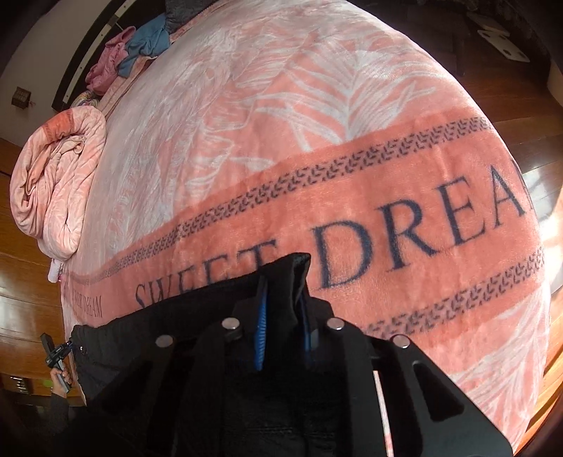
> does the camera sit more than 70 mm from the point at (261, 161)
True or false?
true
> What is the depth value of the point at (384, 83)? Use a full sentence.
The camera's distance to the point at (384, 83) comes out to 138 mm.
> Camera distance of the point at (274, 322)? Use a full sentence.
The estimated depth of the point at (274, 322) from the camera is 107 mm.
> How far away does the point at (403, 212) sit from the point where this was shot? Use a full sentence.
The estimated depth of the point at (403, 212) from the camera is 116 mm.
